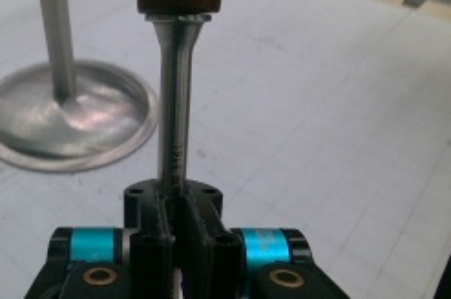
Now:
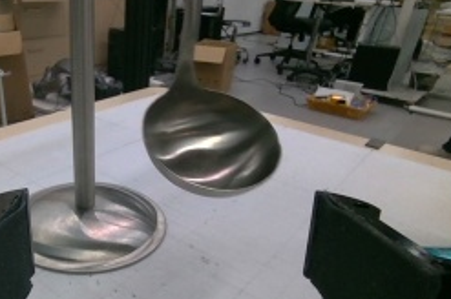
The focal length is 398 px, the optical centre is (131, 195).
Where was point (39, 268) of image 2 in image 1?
[15, 168]
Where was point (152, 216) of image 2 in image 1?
[143, 100]
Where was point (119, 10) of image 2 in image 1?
out of view
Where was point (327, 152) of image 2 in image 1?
[356, 14]
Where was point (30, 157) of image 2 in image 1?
[3, 29]
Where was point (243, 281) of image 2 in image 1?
[243, 178]
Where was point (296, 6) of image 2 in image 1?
out of view
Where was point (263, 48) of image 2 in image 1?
out of view
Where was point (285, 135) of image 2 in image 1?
out of view
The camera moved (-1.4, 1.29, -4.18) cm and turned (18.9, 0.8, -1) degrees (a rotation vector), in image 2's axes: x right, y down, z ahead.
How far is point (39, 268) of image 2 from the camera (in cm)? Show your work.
In image 1: (15, 168)
Lens distortion: small
With the camera's turn undone = (15, 168) rotated by (-18.9, -0.8, 1) degrees = (4, 300)
Shift in x = 4 − 39 = -35 px
Pixels from centre = 4 − 131 = -127 px
Depth = (focal length × move right − pixels from centre × move ahead) ÷ shift = (398 × (-1.4) − (-127) × (-4.18)) ÷ (-35) = (-557.2 − 530.86) ÷ (-35) = -1088.06 ÷ (-35) = 31.1 cm
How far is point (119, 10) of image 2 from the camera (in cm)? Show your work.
In image 1: out of view, so can't triangulate
Depth by eye ≈ 327.9 cm
